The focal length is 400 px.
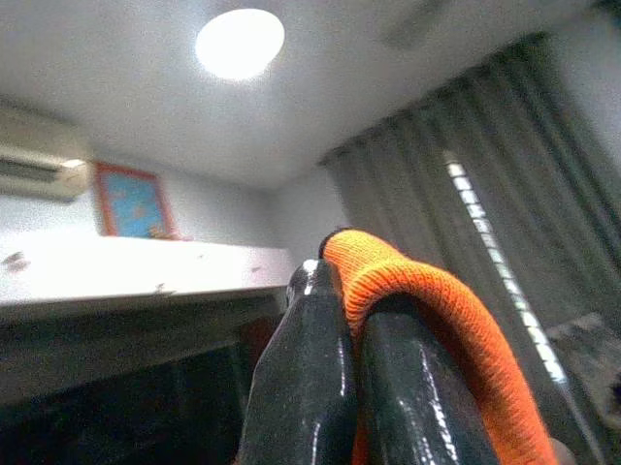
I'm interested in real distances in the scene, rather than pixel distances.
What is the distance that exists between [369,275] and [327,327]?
0.013 m

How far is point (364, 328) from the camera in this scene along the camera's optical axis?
0.068 metres

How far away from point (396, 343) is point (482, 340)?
0.052 ft

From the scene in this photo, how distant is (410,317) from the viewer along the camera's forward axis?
65mm

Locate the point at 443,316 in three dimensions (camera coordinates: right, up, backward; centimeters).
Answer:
(2.2, -1.4, -6.7)

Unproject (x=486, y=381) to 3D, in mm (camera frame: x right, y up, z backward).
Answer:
(29, -25, -65)

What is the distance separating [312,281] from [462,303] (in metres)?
0.026

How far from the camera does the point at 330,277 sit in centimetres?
7.4

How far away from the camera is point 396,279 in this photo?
0.066m

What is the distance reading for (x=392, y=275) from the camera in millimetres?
67

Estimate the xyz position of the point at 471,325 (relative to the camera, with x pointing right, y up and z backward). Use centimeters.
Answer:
(2.7, -1.6, -6.6)

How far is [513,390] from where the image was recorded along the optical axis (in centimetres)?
6.4

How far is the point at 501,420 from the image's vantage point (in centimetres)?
6.5

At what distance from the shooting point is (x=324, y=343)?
6.0cm

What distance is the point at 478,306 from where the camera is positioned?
0.068 meters
